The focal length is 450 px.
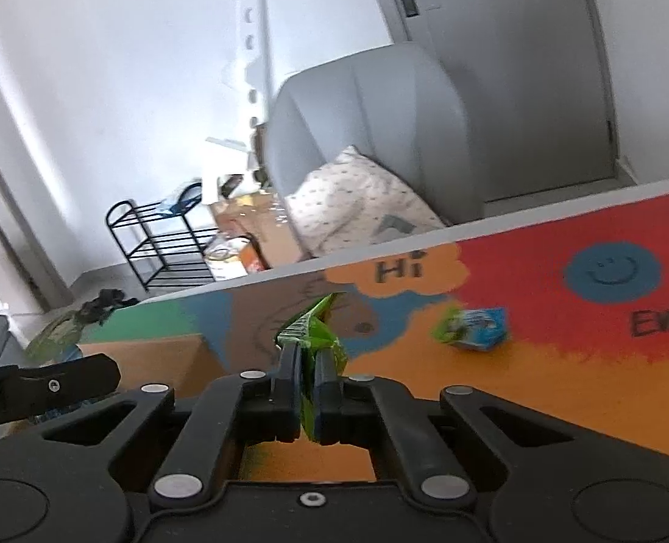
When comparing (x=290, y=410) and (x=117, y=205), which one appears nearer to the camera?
(x=290, y=410)

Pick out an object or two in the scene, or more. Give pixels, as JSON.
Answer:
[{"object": "green snack packet", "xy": [312, 341]}]

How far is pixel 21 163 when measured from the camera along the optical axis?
7.668ft

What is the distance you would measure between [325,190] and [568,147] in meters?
1.386

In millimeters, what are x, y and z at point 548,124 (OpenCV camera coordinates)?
(930, -621, 1747)

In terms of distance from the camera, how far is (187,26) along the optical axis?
1767 millimetres

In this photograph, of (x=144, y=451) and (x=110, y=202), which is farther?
(x=110, y=202)

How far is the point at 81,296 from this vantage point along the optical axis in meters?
2.645

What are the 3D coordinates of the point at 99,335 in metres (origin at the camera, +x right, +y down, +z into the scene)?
(-0.338, 0.097, 0.592)

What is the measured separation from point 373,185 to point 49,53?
2.148 metres

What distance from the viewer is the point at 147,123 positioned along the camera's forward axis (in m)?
2.081

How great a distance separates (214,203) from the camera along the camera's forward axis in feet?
6.223

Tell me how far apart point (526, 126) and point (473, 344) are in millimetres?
1739

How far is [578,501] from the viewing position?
51mm

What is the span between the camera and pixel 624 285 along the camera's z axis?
340mm

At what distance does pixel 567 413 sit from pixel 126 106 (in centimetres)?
234.8

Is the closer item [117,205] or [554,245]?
[554,245]

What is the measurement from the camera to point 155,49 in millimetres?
1850
